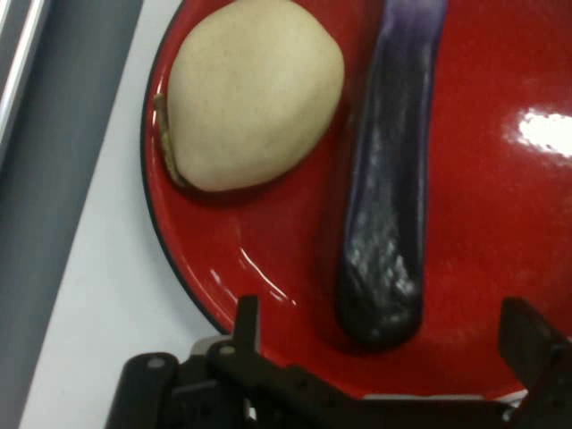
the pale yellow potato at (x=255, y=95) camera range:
8.7 inches
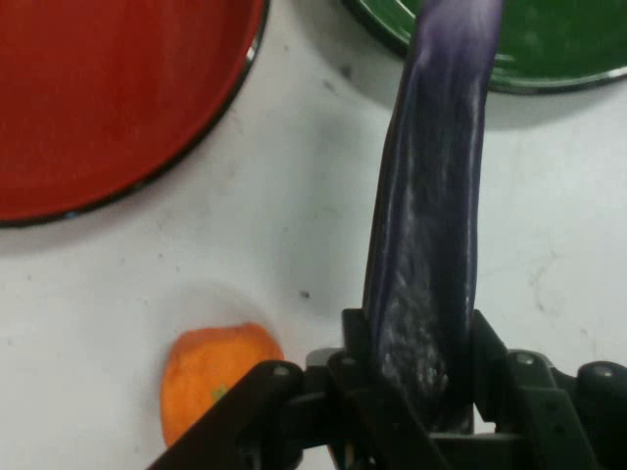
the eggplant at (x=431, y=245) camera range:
6.8 inches
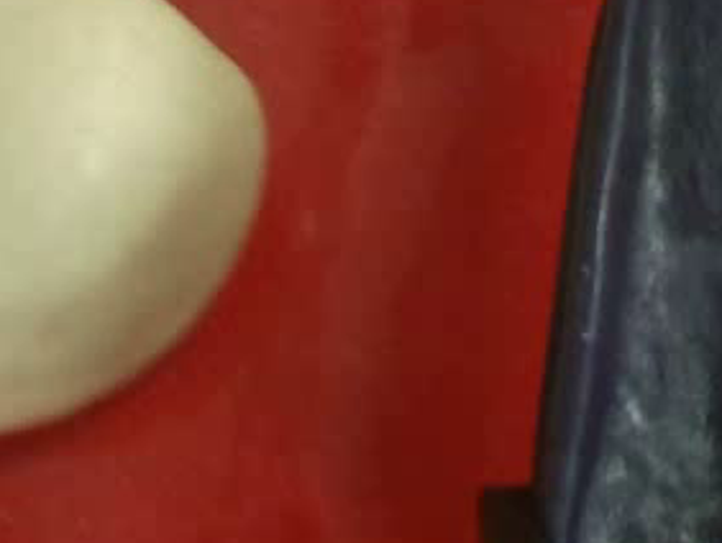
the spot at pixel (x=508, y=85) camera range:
11.9 inches
